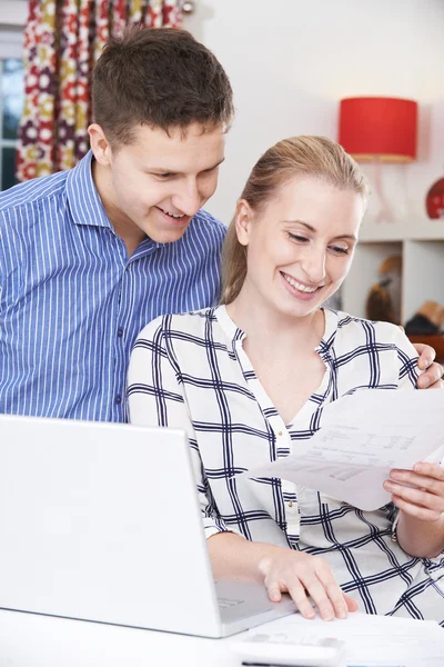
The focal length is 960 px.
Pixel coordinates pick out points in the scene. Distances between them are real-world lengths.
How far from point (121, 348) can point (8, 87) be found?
9.83 feet

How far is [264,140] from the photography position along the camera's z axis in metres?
4.43

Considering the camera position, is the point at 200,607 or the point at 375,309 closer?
the point at 200,607

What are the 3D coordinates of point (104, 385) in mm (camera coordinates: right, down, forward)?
(-224, 99, 1843)

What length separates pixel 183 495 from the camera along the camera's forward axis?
35.0 inches

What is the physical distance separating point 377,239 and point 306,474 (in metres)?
2.91

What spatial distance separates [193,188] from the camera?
5.40 feet

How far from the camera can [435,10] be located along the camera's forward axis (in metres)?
4.45

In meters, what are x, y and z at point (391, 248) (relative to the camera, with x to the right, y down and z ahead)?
(0.75, -0.38, 4.26)

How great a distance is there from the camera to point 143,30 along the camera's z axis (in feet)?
5.82

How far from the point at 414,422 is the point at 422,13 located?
372 cm

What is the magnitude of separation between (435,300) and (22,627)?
3257 millimetres

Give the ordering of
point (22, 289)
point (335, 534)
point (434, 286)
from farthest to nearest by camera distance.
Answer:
1. point (434, 286)
2. point (22, 289)
3. point (335, 534)

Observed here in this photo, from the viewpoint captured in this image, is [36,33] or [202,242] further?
[36,33]

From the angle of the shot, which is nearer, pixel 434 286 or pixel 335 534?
pixel 335 534

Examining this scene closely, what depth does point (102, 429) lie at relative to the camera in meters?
0.88

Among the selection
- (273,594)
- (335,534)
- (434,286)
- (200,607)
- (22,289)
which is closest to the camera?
(200,607)

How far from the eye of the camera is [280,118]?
4.45 metres

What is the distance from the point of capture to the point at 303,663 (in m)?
0.90

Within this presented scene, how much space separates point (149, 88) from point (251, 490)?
0.70m

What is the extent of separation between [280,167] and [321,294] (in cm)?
23

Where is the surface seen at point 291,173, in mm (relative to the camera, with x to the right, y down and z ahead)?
(117, -268, 1621)

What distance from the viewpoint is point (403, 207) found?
4469 mm
